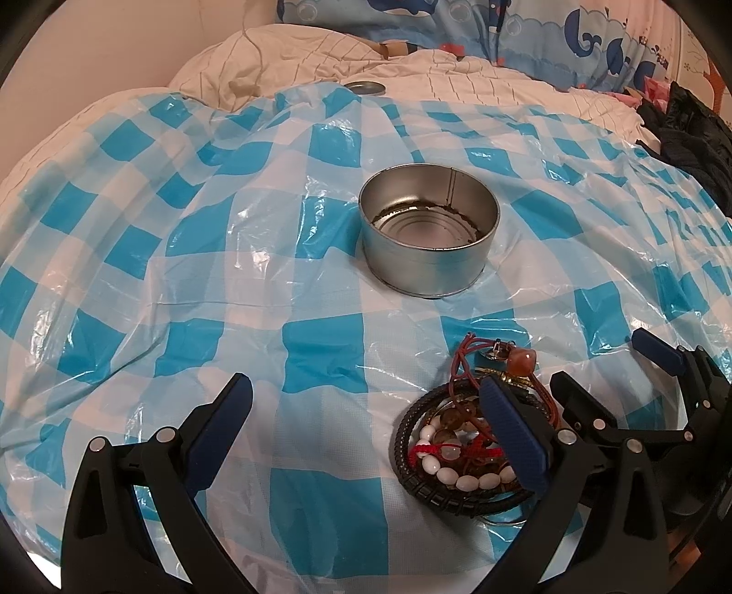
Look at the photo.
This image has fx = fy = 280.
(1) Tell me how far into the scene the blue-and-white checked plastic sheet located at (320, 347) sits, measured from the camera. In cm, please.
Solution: Approx. 17.5 cm
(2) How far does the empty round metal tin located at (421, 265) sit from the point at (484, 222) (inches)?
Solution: Approx. 3.0 in
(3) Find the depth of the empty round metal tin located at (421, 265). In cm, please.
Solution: Approx. 16.9 cm
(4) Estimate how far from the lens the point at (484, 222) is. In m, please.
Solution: Approx. 0.201 m
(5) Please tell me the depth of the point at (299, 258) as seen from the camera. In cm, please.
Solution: Approx. 20.7 cm
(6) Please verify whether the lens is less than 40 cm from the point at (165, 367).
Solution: Yes
